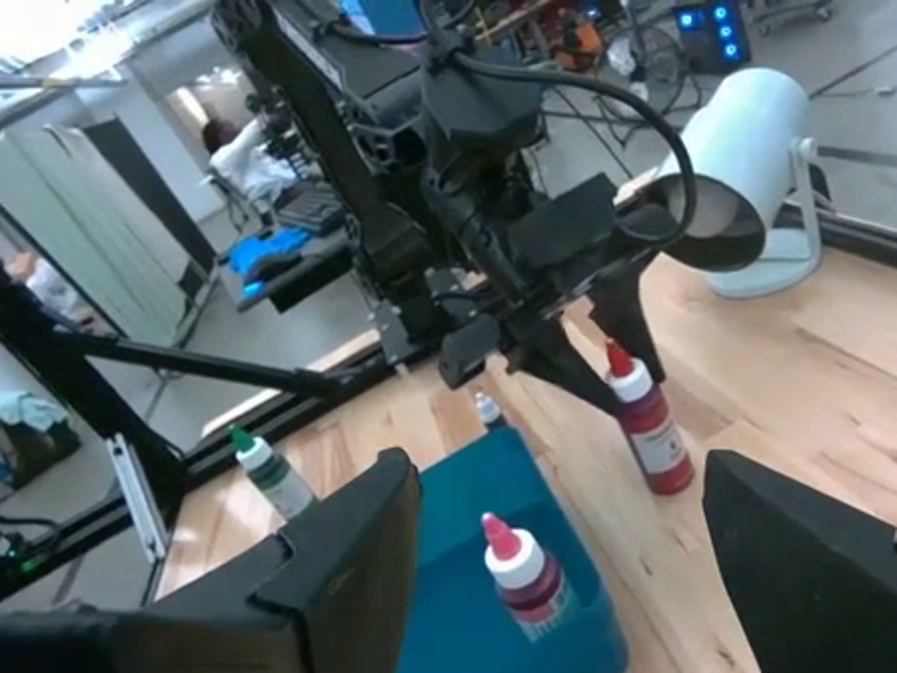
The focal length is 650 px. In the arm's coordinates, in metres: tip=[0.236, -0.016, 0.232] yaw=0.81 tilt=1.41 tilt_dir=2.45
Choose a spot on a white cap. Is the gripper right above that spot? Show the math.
White cap: pixel (514, 570)
Going straight down, the gripper lands: below the image
Error right in the image: about -0.072 m
Error up in the image: about 0.137 m
Image right, in the arm's axes = (cos(yaw), sin(yaw)) = (cos(0.81), sin(0.81)) = (0.689, 0.724)
Image up, in the arm's axes = (-sin(yaw), cos(yaw)) = (-0.724, 0.689)
Move = error right * image right + error up * image up = -0.072 * (0.689, 0.724) + 0.137 * (-0.724, 0.689) = (-0.149, 0.042) m
Target = tip + move = (0.236, -0.016) + (-0.149, 0.042) = (0.087, 0.026) m
Length of the move = sqrt((-0.149)^2 + 0.042^2) = 0.155 m
Lined up (within 0.02 m)? 0.155 >= 0.02, so no
